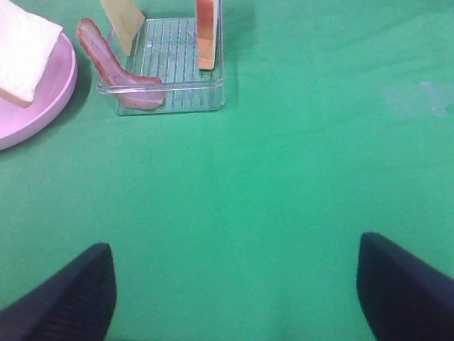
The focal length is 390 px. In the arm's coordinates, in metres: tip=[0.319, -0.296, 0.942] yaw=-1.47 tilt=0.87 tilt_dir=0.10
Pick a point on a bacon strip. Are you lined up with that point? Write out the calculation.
Bacon strip: at (95, 45)
Going straight down, the gripper lands at: (222, 334)
Offset right in the picture ≈ -0.126 m
Offset up in the picture ≈ 0.261 m
Picture right, in the arm's axes = (cos(yaw), sin(yaw)) = (cos(-1.47), sin(-1.47)) = (0.101, -0.995)
Picture up, in the arm's axes = (-sin(yaw), cos(yaw)) = (0.995, 0.101)
Move = offset right × picture right + offset up × picture up = -0.126 × (0.101, -0.995) + 0.261 × (0.995, 0.101) = (0.247, 0.152) m
New position = tip + move = (0.319, -0.296) + (0.247, 0.152) = (0.566, -0.144) m
Length of the move = √(0.247² + 0.152²) = 0.290 m
Lined up (within 0.02 m)? 0.290 ≥ 0.02, so no
